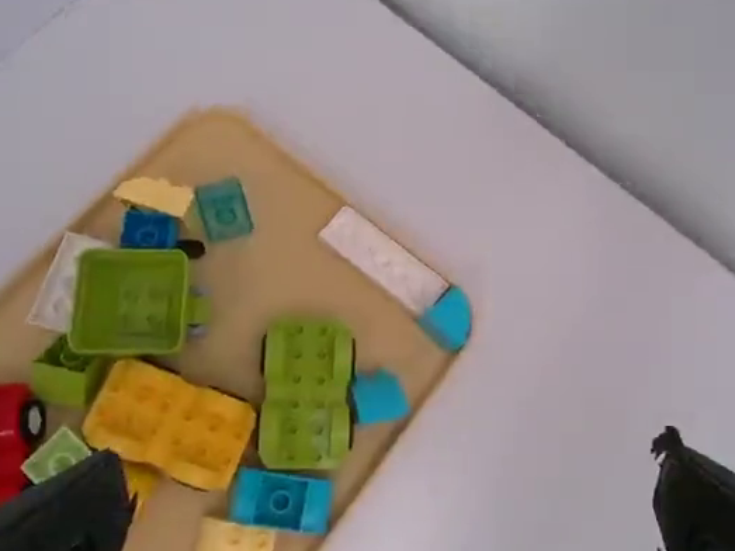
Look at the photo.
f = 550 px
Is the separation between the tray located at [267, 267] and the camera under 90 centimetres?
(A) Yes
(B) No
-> (A)
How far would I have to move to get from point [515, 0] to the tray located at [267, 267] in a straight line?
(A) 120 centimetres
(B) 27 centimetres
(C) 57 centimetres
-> (B)
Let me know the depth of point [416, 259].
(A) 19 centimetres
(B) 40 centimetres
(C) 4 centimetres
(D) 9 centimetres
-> (B)
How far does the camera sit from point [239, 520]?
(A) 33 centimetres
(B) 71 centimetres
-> (A)
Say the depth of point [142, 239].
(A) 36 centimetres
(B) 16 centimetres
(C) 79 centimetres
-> (A)
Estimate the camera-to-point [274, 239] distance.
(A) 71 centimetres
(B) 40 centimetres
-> (B)
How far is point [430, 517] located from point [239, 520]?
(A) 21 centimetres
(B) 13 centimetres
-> (B)
